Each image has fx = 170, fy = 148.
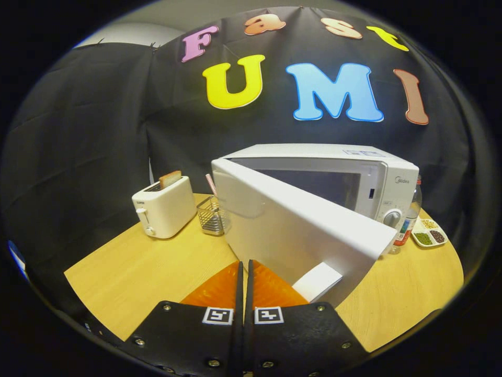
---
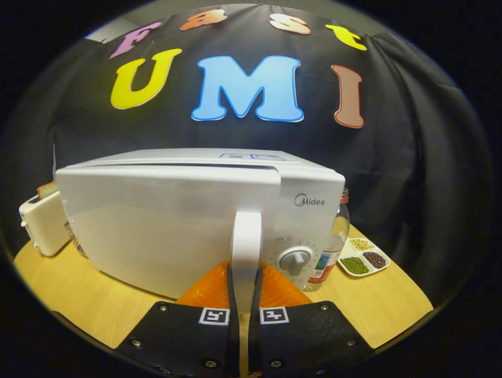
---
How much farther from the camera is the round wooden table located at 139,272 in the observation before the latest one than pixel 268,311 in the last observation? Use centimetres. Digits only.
26.0
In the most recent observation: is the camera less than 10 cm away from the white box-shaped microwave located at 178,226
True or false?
false
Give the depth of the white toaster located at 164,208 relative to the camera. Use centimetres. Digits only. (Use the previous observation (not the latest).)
45.8
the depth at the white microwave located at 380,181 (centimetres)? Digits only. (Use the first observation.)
23.9
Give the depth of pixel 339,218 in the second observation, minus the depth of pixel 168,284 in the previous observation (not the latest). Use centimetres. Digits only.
-9.0
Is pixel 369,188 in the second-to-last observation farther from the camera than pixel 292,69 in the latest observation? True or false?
false
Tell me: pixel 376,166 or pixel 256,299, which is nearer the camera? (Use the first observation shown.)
pixel 256,299
